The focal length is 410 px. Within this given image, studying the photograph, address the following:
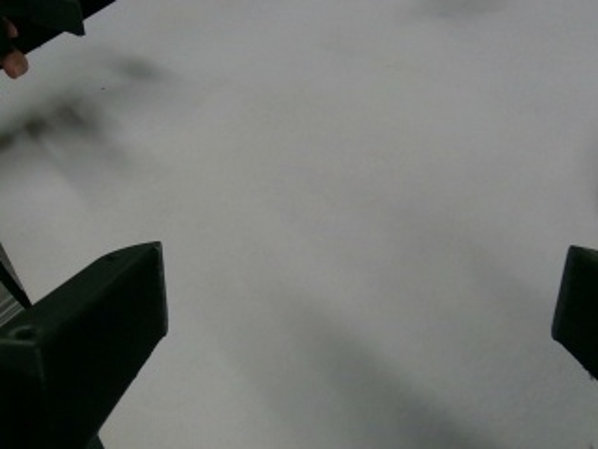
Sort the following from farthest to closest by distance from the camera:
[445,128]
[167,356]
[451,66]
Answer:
[451,66] > [445,128] > [167,356]

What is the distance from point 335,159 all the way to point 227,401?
13.9cm

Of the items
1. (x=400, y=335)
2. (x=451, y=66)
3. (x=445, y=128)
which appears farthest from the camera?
(x=451, y=66)

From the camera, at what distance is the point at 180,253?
230mm

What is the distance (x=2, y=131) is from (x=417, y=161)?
1.259ft

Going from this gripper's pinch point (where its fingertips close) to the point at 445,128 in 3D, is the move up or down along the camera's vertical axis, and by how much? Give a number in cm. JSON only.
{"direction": "up", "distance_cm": 6.1}

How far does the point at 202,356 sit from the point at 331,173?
11.7 centimetres

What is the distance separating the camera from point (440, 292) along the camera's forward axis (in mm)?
170

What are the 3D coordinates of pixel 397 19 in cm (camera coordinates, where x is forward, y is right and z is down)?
(30.7, 7.6, -15.7)

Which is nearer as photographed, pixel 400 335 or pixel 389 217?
pixel 400 335

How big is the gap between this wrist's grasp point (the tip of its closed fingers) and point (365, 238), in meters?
0.09

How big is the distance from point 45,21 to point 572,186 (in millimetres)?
365

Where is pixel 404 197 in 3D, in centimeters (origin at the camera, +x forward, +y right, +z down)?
(20.5, 5.4, -1.4)

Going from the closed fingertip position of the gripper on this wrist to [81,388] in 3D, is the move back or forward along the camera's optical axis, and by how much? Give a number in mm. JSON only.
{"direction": "back", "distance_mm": 47}

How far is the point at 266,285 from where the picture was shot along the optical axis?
200mm

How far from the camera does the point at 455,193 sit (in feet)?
0.65

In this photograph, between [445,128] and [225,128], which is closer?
[445,128]

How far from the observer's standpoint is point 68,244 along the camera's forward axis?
10.33 inches

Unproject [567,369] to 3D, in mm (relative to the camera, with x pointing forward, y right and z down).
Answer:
(139, 95, 51)

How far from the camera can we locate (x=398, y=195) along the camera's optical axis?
207mm

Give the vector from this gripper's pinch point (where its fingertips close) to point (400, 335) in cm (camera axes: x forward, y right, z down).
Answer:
(5.3, 2.8, 3.9)

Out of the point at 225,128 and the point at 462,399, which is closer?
the point at 462,399

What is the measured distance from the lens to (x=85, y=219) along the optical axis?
0.27m

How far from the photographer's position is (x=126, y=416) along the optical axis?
0.594 feet

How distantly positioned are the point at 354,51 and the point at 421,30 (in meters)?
0.05

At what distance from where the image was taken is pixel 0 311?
119.9cm

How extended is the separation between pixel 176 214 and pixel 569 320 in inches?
8.38
